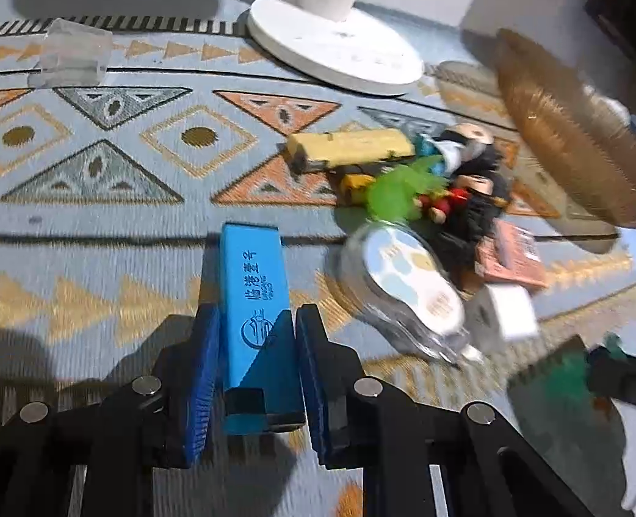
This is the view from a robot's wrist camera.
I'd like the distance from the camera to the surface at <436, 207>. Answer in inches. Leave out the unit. 7.6
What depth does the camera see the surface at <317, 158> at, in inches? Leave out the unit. 7.3
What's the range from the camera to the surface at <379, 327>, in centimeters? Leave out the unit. 15.9
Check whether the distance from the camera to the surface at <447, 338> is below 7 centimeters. no
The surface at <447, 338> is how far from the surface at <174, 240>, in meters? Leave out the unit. 0.122
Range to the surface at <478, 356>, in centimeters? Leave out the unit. 15.6
